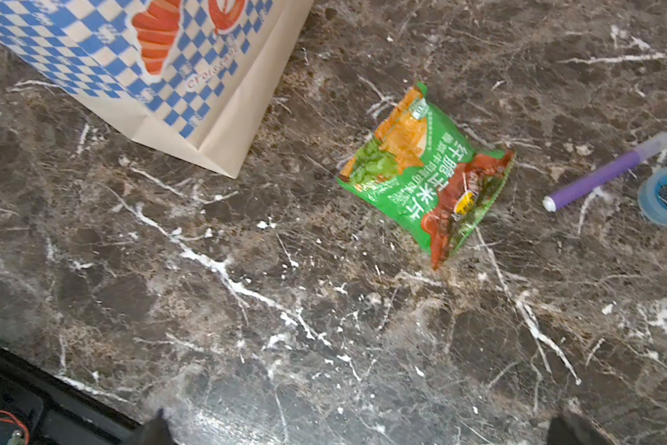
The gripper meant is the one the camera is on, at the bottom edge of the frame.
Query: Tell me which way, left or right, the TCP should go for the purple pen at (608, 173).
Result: Right
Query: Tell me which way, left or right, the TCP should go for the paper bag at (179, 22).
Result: Left
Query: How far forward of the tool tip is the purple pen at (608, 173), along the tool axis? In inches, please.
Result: 12.2 inches
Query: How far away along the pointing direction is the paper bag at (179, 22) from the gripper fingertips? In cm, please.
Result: 26.7 centimeters
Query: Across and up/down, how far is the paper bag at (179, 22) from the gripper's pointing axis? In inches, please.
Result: 5.4 inches to the left / 2.3 inches up
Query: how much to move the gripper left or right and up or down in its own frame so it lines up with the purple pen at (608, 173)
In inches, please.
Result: 9.2 inches to the right / 2.8 inches down
